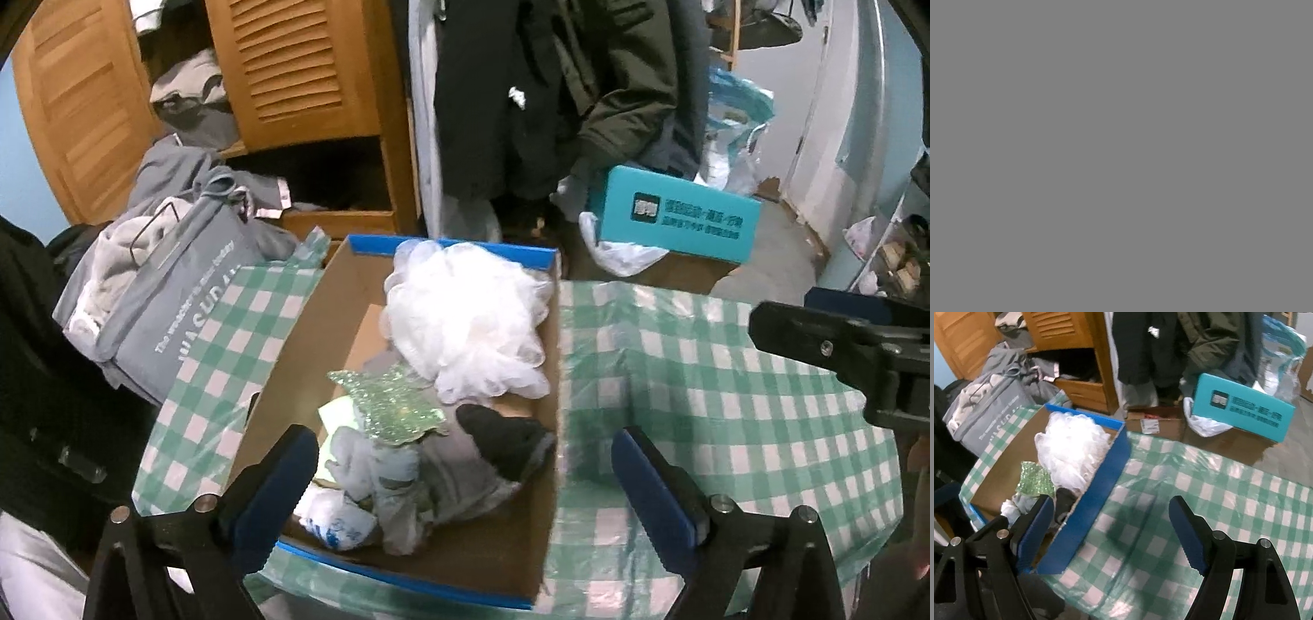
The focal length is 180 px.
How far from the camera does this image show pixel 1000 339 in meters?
0.749

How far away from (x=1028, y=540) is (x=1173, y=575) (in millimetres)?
294

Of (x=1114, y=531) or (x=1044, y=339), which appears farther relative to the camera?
(x=1044, y=339)

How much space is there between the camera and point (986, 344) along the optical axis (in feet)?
2.253

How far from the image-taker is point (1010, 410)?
56.7cm

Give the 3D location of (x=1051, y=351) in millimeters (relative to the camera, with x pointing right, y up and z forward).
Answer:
(-447, 716, 894)

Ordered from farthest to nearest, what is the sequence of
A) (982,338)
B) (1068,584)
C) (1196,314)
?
(982,338), (1196,314), (1068,584)

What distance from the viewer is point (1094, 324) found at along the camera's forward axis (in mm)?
557

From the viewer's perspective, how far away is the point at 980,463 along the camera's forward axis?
46.3 cm

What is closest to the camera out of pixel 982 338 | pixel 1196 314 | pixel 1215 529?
pixel 1215 529

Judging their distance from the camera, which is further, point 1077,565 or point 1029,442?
point 1029,442

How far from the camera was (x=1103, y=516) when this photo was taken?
35.6 cm

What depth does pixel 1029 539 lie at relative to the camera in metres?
0.074

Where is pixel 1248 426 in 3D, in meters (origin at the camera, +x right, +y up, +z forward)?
(0.392, 0.112, 0.450)

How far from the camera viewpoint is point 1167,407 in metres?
0.783

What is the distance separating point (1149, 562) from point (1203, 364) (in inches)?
19.21

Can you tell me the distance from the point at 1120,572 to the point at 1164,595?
93 millimetres

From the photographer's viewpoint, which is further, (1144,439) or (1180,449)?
(1144,439)

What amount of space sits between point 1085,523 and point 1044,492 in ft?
0.318

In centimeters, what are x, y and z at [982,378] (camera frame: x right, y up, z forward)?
(-65.7, 39.9, 57.2)

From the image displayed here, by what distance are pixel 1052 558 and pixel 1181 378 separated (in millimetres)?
671

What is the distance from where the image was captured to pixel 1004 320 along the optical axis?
0.616m

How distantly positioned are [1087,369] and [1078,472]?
1.018 meters
